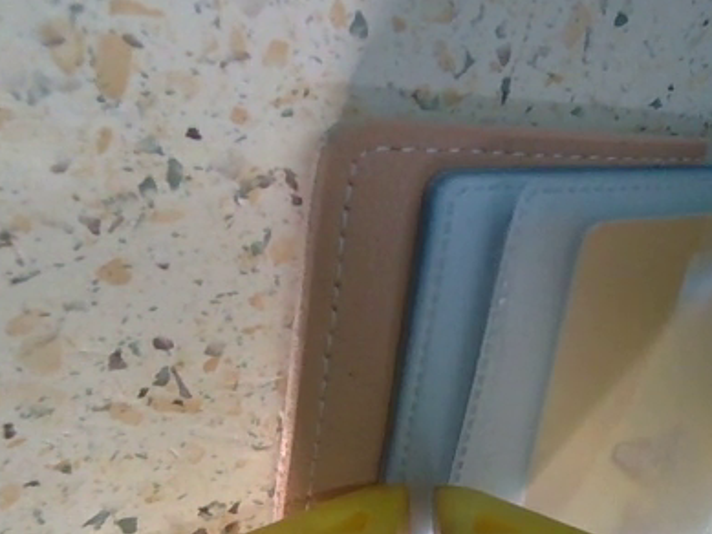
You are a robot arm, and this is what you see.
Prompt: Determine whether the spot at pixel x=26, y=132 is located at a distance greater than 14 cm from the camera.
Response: no

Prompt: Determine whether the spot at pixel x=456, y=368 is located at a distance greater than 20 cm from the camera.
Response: no

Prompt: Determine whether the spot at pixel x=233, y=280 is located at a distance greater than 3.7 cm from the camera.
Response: yes

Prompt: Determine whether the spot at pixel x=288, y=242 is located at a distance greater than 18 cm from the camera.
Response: no

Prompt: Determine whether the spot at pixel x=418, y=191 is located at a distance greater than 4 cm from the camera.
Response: yes

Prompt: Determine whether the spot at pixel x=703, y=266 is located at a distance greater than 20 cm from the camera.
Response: no

